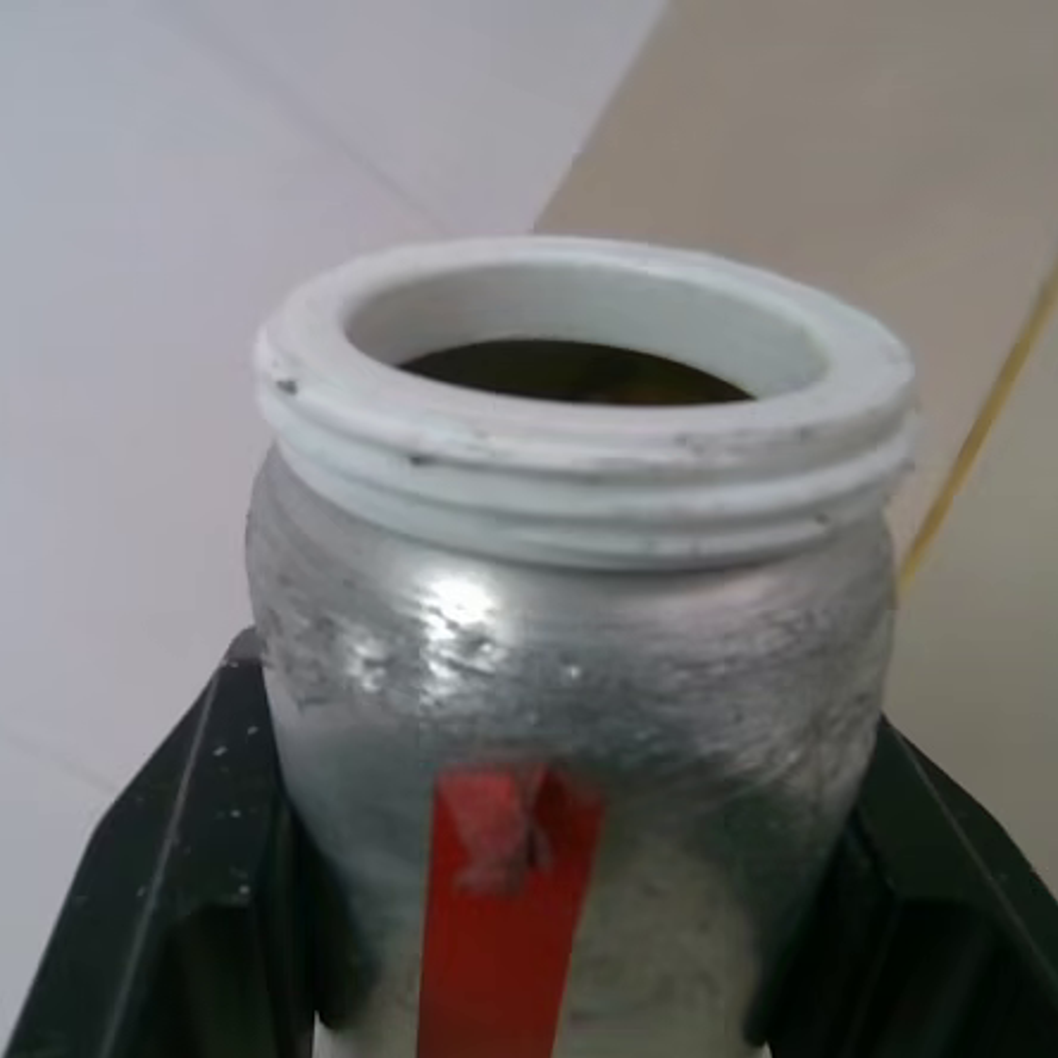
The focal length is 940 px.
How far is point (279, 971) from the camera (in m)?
0.062
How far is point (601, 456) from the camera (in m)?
0.049
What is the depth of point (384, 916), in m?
0.062
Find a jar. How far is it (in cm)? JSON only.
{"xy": [527, 570], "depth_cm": 5.3}
